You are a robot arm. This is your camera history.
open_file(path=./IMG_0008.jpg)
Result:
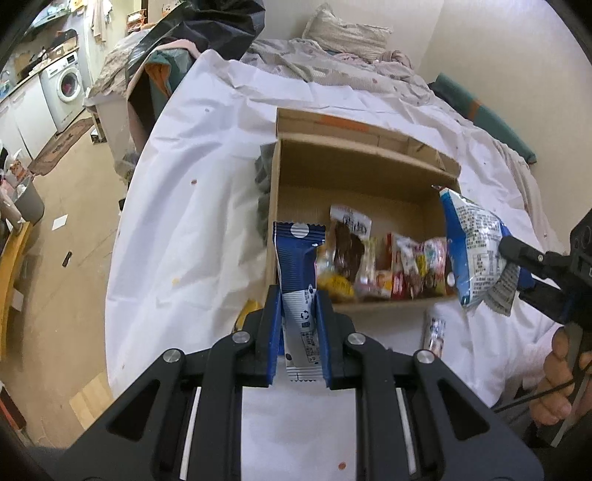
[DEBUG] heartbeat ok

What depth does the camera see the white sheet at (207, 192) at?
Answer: 34.3 cm
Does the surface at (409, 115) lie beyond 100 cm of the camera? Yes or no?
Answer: no
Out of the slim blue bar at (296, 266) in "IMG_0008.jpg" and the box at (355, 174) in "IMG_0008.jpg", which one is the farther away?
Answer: the box
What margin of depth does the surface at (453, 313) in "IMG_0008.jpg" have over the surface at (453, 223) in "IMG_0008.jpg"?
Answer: 12.5 cm
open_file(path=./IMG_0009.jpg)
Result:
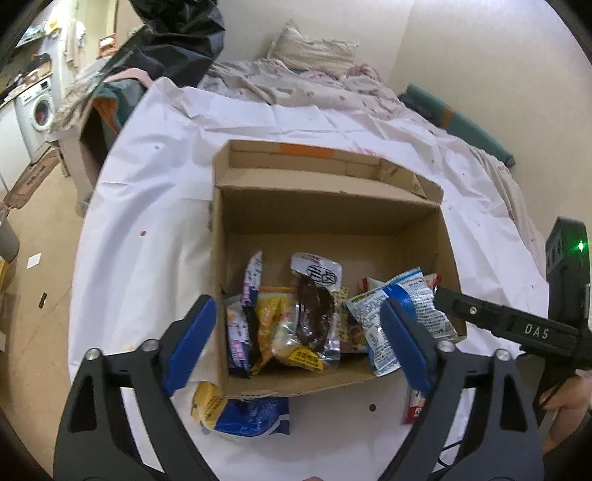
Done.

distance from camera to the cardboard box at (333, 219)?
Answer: 27.4 cm
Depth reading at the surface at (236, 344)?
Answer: 19.8 cm
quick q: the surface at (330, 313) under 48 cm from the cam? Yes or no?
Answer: yes
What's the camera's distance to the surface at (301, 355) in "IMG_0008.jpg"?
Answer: 10.7 cm
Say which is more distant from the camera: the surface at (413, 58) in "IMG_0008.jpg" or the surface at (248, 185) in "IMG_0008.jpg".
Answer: the surface at (413, 58) in "IMG_0008.jpg"
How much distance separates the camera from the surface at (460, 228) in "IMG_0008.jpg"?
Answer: 16.8 cm
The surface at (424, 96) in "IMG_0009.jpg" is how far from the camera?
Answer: 107.9 cm
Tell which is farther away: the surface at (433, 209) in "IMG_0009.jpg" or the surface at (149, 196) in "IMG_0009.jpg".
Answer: the surface at (149, 196) in "IMG_0009.jpg"
